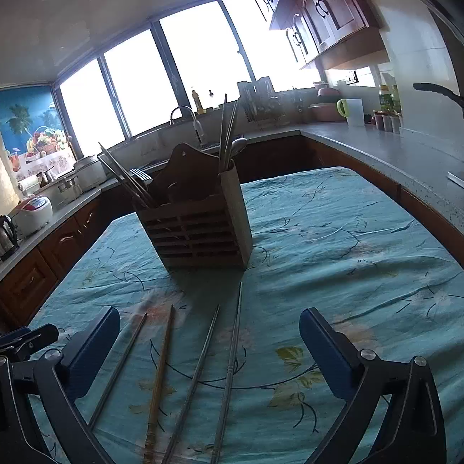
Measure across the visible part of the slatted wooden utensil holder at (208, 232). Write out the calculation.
Actual size ≈ 15.5 cm
Edges: (156, 251), (246, 211)
Size in pixels = √((246 − 156)² + (251 − 211)²) = 98 px
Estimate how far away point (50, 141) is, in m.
1.65
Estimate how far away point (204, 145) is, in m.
1.57
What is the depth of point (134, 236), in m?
0.55
